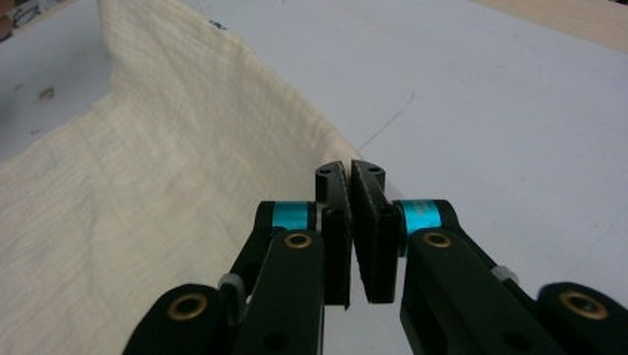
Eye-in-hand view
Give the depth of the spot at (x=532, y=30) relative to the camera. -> ~238 mm
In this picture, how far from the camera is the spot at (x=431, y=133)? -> ~209 mm
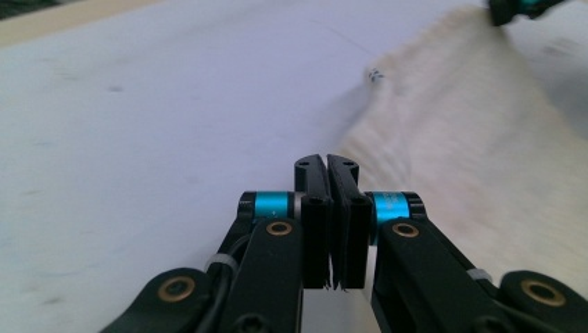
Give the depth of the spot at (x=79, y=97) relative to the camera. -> ~211 mm
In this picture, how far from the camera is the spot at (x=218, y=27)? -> ~276 mm
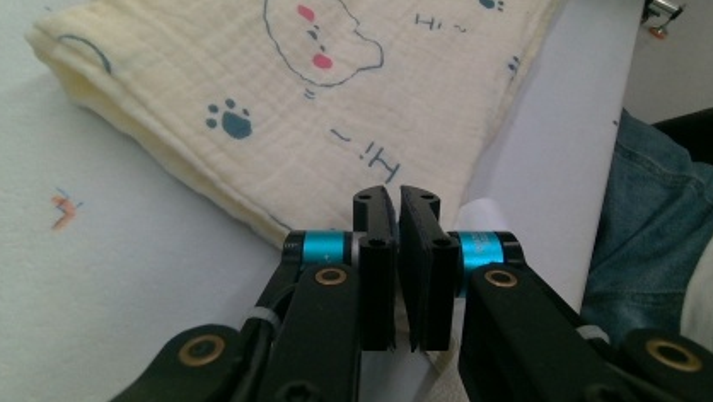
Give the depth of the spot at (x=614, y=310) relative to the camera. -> ~233 mm
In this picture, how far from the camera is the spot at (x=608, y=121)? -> ~182 mm
